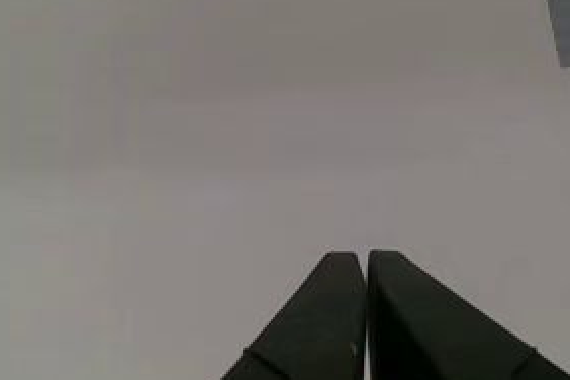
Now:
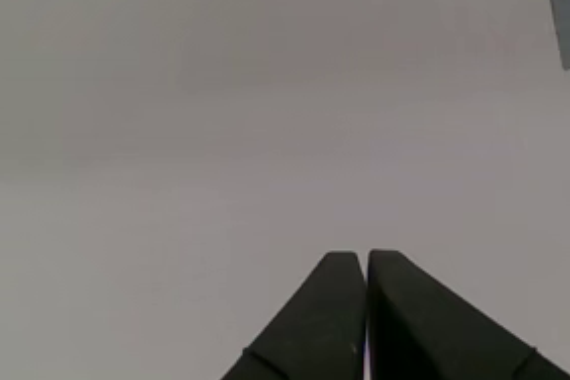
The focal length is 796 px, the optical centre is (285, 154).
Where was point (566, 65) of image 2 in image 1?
[564, 63]
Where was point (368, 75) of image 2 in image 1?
[365, 75]
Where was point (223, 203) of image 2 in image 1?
[220, 203]
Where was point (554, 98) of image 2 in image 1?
[552, 96]
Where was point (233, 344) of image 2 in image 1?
[231, 345]
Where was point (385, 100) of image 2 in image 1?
[381, 99]
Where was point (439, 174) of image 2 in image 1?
[436, 174]
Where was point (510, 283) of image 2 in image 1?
[508, 283]
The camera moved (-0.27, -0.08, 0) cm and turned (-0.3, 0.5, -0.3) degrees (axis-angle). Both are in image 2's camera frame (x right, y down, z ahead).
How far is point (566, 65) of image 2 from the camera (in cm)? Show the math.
In image 1: (564, 63)
Lens distortion: small
Without the rotation = (564, 63) rotated by (0.3, -0.5, 0.3) degrees = (557, 60)
Disparity in x = 557 - 566 = -9 px, too small to triangulate
Depth ≈ 19.6 cm
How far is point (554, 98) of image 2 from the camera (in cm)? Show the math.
In image 1: (552, 96)
Lens distortion: small
Without the rotation = (552, 96) rotated by (0.3, -0.5, 0.3) degrees = (545, 93)
Disparity in x = 545 - 554 = -9 px, too small to triangulate
Depth ≈ 19.6 cm
